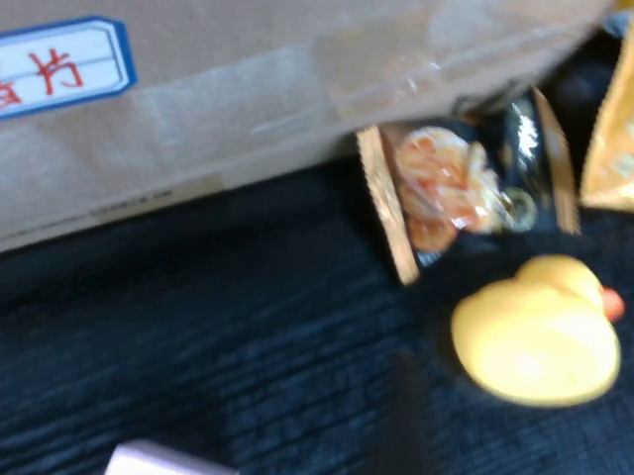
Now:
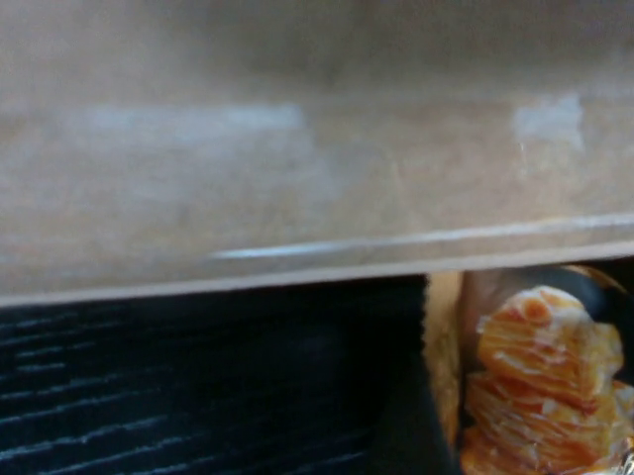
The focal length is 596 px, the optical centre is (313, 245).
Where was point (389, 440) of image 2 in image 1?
on the gripper
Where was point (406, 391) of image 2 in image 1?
on the gripper
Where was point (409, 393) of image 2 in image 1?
on the gripper
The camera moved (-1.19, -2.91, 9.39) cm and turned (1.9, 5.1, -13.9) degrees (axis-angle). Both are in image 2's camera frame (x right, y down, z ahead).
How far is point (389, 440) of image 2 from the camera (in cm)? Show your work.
In image 1: it moves with the camera, so can't triangulate
Depth ≈ 7.9 cm
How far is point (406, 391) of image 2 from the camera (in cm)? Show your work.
In image 1: it moves with the camera, so can't triangulate
Depth ≈ 9.3 cm
